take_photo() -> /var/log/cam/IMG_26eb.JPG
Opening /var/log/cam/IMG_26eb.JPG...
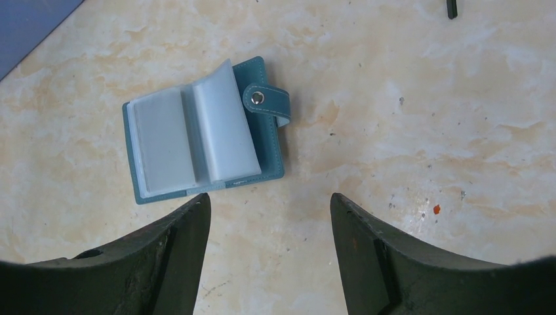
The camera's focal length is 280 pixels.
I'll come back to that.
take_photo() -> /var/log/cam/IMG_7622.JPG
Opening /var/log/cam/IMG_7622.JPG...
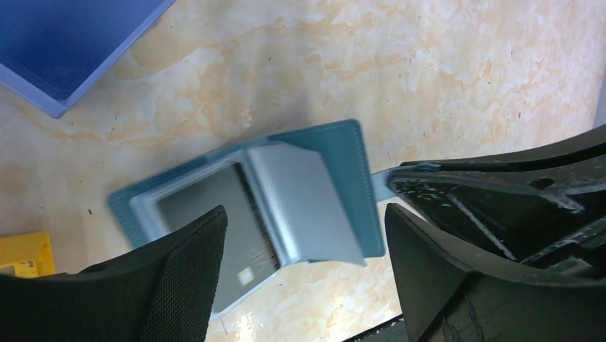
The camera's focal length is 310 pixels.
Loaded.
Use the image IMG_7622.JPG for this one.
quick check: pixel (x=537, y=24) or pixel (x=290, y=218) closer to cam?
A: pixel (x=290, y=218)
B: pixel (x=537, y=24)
A
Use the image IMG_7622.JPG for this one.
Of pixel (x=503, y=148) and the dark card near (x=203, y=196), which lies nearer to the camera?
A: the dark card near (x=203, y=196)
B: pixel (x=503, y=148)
A
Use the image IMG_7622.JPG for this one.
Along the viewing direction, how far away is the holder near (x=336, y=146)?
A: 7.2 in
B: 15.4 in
A
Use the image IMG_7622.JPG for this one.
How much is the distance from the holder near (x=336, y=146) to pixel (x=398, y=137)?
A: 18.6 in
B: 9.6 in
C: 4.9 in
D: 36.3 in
C
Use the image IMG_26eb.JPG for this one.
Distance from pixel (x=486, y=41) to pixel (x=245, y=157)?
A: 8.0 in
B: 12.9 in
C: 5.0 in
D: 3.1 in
A
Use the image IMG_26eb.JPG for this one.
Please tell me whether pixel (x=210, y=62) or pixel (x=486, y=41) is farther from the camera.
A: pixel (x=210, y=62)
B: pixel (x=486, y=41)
A
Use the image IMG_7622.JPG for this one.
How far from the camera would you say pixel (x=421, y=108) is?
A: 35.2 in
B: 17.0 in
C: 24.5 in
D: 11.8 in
D
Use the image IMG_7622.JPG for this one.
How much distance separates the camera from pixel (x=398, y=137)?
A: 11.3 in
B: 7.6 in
A
